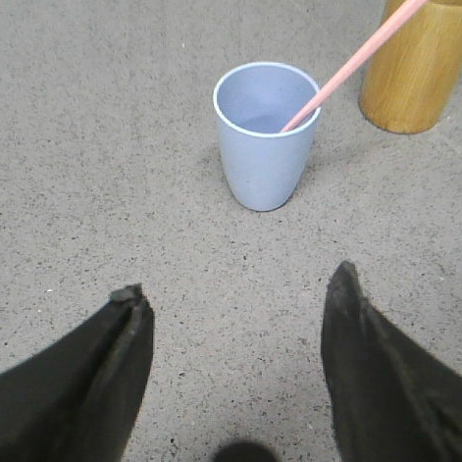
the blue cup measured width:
6.9 cm
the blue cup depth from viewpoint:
38.4 cm
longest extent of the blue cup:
11.8 cm
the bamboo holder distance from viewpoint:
41.9 cm
